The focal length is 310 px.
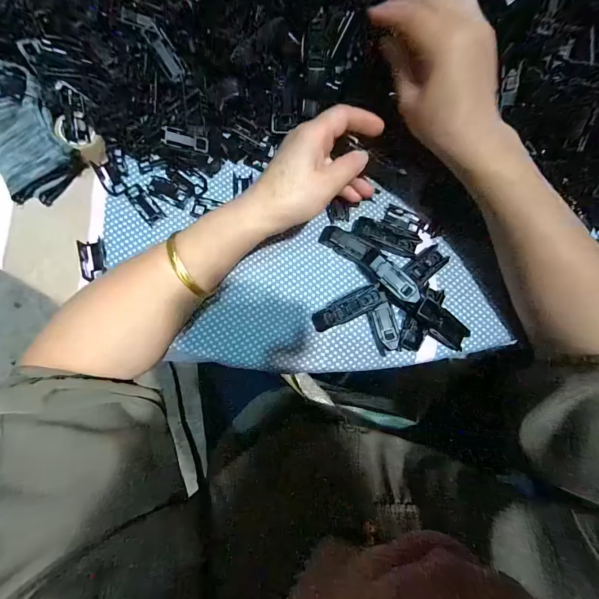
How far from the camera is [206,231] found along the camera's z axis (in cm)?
23.4

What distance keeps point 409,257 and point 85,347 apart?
0.959 ft

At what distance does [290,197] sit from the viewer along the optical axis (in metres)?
0.229

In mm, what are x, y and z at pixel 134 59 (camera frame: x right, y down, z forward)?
(-144, -209, 282)

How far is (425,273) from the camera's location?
29.4 centimetres

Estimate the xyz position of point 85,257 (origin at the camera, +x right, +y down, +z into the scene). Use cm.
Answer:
(-19.9, -3.8, 29.6)

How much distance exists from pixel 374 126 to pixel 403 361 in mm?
208

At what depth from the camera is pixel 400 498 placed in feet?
0.835

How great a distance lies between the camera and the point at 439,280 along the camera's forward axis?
306 mm

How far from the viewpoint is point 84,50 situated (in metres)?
0.282

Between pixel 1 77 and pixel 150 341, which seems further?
pixel 1 77

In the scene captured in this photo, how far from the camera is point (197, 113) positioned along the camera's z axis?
0.967 ft

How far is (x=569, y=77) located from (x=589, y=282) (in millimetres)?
206

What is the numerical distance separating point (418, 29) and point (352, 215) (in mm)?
144

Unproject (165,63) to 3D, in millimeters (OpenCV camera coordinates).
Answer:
(-117, -207, 282)

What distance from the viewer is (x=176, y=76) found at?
0.285 metres

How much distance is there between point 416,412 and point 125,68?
0.539 m

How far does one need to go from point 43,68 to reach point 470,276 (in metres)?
0.434

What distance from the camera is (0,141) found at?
29.6 cm

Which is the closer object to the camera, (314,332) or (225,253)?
(225,253)

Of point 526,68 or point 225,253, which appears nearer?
point 225,253
